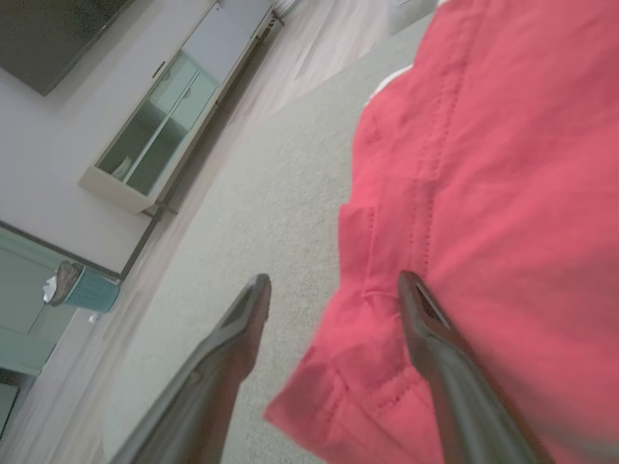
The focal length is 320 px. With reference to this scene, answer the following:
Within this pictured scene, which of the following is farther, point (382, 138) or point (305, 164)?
point (305, 164)

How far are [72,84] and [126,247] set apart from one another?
40.04 inches

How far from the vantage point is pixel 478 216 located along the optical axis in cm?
7.9

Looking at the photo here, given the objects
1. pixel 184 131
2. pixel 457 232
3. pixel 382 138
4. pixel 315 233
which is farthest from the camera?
pixel 184 131

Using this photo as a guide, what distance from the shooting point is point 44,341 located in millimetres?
2201

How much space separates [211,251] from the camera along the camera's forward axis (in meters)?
0.315

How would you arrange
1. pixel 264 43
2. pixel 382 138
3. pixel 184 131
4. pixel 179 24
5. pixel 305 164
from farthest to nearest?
pixel 264 43
pixel 179 24
pixel 184 131
pixel 305 164
pixel 382 138

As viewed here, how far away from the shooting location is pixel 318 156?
0.251 metres

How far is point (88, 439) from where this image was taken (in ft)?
4.049

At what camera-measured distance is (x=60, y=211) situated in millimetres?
1906

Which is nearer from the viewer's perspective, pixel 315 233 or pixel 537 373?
pixel 537 373

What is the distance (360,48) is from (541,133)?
1510mm

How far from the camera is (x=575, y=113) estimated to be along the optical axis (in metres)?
0.067

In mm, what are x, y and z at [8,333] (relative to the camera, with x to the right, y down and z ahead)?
(-1935, 650, 2037)

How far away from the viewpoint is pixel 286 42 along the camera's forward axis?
2.384m

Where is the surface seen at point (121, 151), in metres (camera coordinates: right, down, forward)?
(-1.083, -0.460, 1.931)

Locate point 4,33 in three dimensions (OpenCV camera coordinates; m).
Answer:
(-1.630, -1.066, 1.776)

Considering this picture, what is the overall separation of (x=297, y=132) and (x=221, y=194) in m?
0.137

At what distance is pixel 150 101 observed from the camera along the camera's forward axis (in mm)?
2039

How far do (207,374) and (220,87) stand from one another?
259.2 cm

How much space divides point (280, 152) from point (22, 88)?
228.7cm

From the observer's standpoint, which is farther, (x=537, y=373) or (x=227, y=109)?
(x=227, y=109)

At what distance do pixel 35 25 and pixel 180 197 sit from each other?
3.936 feet
